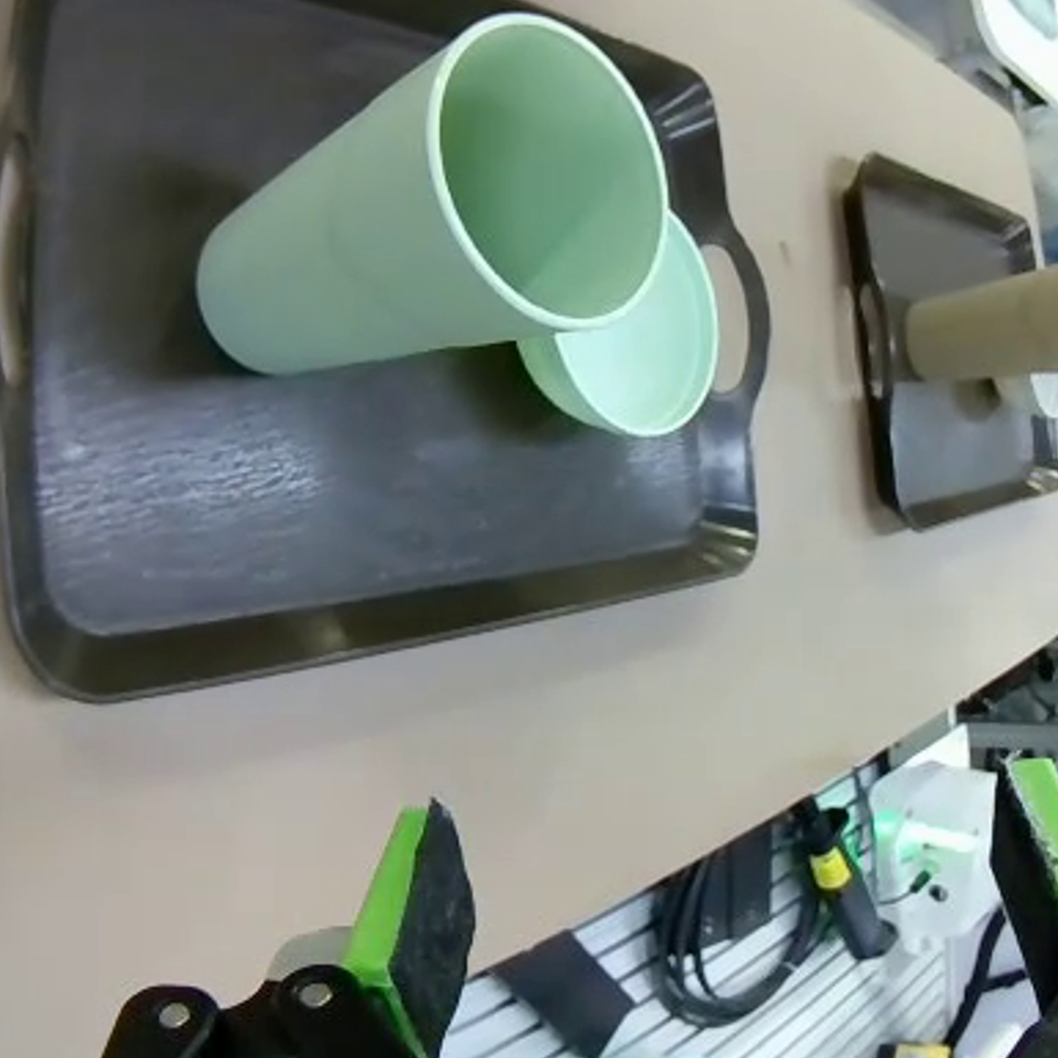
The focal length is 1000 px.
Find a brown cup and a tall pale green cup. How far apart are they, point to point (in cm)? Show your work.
Brown cup: at (1051, 320), depth ~ 67.8 cm
Tall pale green cup: at (375, 215), depth ~ 24.4 cm
Offset across the image ~ 35.0 cm
Depth offset = 67.8 - 24.4 = 43.4 cm
Straight-line distance = sqrt(offset across the image**2 + depth offset**2) = sqrt(35.0**2 + 43.4**2) = 55.8 cm
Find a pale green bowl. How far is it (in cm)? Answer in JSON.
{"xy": [636, 375], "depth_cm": 46.4}
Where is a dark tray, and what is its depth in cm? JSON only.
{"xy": [215, 523], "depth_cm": 33.4}
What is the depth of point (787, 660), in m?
0.61
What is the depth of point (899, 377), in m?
0.76
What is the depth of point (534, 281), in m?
0.31
